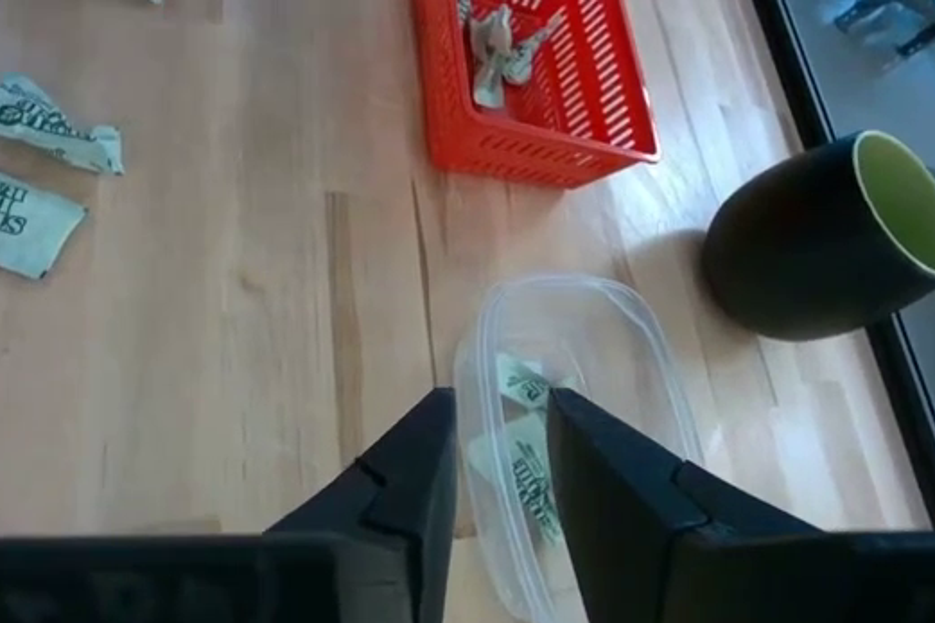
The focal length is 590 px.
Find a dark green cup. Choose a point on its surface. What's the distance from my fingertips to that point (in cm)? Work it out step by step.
Where the fingertips would meet: pixel (516, 421), depth ≈ 10.9 cm
Dark green cup: pixel (831, 245), depth ≈ 28.6 cm
Ahead = object depth - fingertip depth = 28.6 - 10.9 = 17.7 cm
Right of the fingertips ≈ 17.2 cm
Down from the fingertips ≈ -5.6 cm
Straight-line distance = √(ahead² + right² + down²) = √(17.7² + 17.2² + (-5.6)²) = 25.3 cm
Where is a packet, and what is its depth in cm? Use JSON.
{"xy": [9, 221], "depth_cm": 19.6}
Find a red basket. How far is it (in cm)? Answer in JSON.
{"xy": [532, 155], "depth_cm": 28.2}
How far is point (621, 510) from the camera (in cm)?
7.2
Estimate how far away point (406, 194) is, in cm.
28.2
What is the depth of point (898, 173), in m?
0.318
